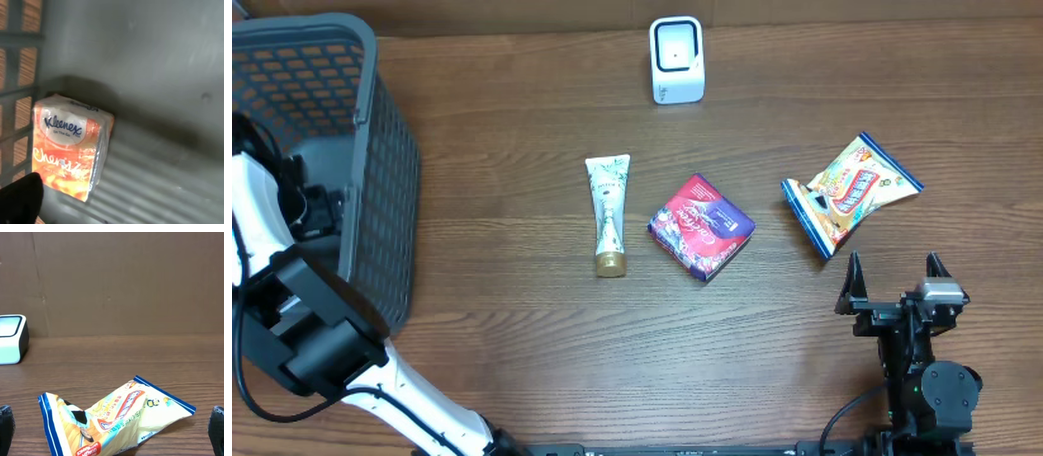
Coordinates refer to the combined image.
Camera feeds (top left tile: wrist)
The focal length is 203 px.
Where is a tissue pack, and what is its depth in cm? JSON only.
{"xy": [70, 146], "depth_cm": 14.3}
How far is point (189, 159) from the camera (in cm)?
15.5
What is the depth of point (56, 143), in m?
0.144
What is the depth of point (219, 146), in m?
0.145
